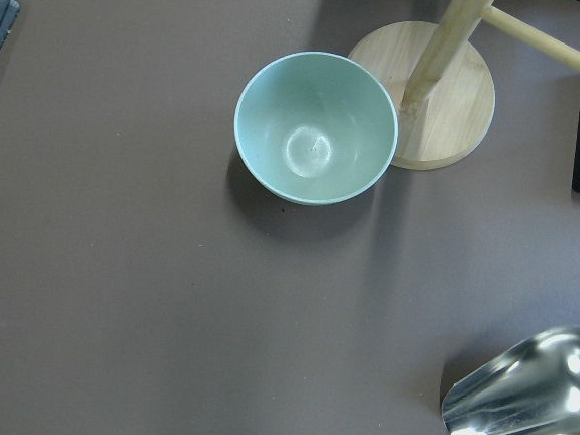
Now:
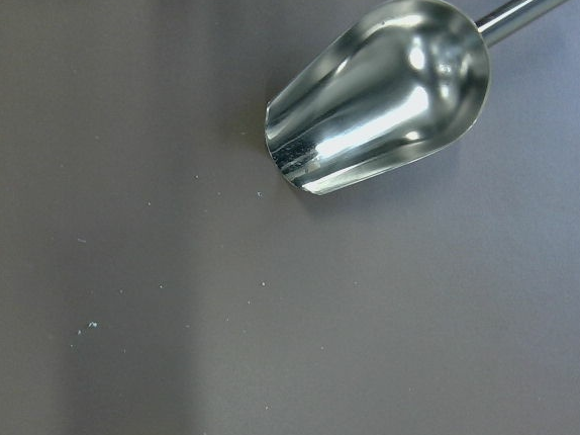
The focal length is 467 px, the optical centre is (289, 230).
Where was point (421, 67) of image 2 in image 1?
[577, 372]
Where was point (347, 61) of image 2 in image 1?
[519, 362]
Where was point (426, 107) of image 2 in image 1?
[579, 408]
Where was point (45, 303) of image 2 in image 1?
out of view
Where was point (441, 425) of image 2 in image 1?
out of view
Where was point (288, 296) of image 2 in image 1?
out of view
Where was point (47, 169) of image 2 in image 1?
[263, 400]
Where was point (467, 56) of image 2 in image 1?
out of view
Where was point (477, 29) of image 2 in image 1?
out of view
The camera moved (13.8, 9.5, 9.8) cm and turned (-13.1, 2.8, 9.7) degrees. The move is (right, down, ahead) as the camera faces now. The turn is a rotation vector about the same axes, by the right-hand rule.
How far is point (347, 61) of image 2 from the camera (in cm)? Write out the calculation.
In image 1: (519, 362)
Lens distortion: small
With the camera's turn undone = (519, 362) rotated by (13.1, -2.8, -9.7) degrees = (495, 214)
Disparity in y = 214 - 61 = 153 px
Pixels from centre = 214 - 230 = -16 px
Depth = (focal length · move down - pixels from centre · move ahead) / disparity = (467 · 9.5 - (-16) · 9.8) / 153 = (4436.5 - (-156.8)) / 153 = 4593.3 / 153 = 30.0 cm
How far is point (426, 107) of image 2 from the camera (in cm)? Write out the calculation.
In image 1: (579, 408)
Lens distortion: small
With the camera's turn undone = (579, 408) rotated by (13.1, -2.8, -9.7) degrees = (551, 246)
Disparity in y = 246 - 107 = 139 px
Pixels from centre = 246 - 230 = 16 px
Depth = (focal length · move down - pixels from centre · move ahead) / disparity = (467 · 9.5 - 16 · 9.8) / 139 = (4436.5 - 156.8) / 139 = 4279.7 / 139 = 30.8 cm
